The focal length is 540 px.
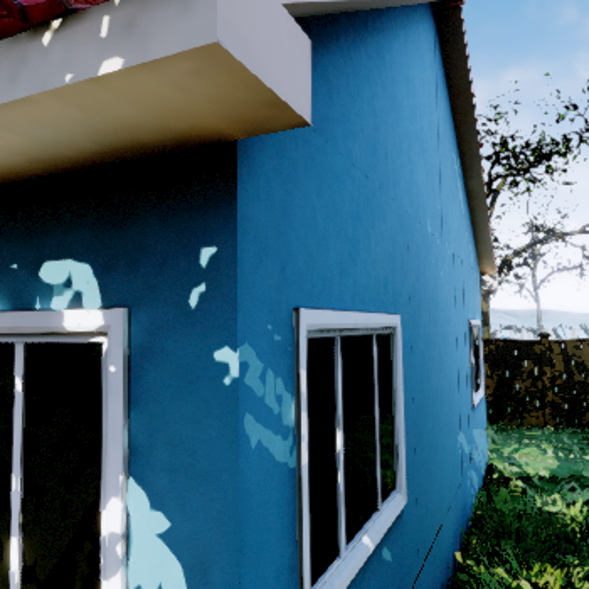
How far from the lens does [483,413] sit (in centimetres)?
1054

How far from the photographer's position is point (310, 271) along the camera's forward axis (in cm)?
257

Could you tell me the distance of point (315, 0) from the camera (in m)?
1.90

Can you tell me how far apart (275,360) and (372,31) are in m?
2.81

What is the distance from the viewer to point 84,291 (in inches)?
86.8

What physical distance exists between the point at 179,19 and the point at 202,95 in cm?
26

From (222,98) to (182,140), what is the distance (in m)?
0.40

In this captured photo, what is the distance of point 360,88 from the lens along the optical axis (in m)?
3.52

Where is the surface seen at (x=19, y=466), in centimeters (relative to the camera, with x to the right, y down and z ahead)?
(-122, 76, 232)

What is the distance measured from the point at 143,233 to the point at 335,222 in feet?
3.90

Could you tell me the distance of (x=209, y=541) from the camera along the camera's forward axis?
192 centimetres

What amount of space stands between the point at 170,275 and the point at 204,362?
0.36 meters

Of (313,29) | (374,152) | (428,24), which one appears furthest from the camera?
(428,24)

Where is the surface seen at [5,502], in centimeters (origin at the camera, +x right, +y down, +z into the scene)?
(-130, 93, 236)

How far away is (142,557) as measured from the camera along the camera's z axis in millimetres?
2026

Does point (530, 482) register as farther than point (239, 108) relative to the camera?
Yes

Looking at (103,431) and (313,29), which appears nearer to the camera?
(103,431)

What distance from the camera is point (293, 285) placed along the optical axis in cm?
238

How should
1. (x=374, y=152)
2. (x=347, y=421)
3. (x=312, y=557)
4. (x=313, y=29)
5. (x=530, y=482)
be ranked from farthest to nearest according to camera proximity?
(x=530, y=482) → (x=374, y=152) → (x=347, y=421) → (x=313, y=29) → (x=312, y=557)

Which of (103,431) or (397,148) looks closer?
(103,431)

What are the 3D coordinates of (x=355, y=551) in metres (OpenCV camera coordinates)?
(0.33, 1.40, 3.03)

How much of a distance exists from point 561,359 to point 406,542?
12448 millimetres

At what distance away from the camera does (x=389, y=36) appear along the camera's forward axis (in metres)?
4.36
